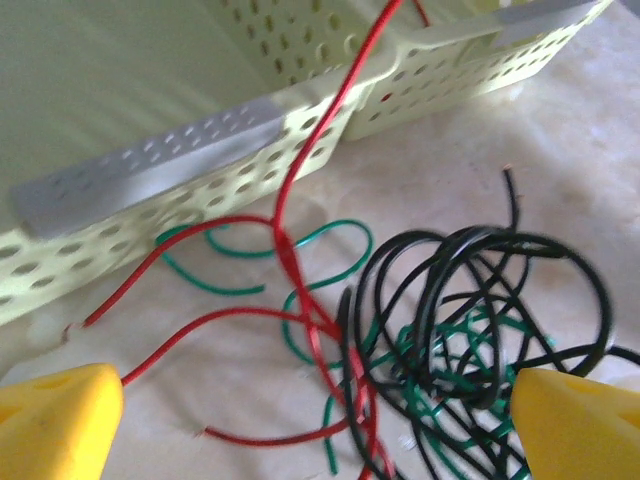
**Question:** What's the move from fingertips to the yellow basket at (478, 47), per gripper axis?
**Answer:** Travel 8.3 cm to the right, 7.4 cm up and 15.7 cm forward.

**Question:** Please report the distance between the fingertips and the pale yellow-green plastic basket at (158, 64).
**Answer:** I'd put it at 21.5 cm.

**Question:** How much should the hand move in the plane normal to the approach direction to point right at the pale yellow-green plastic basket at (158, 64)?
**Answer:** Aligning the claw with the pale yellow-green plastic basket at (158, 64) in gripper coordinates takes 9.3 cm to the left and 6.6 cm up.

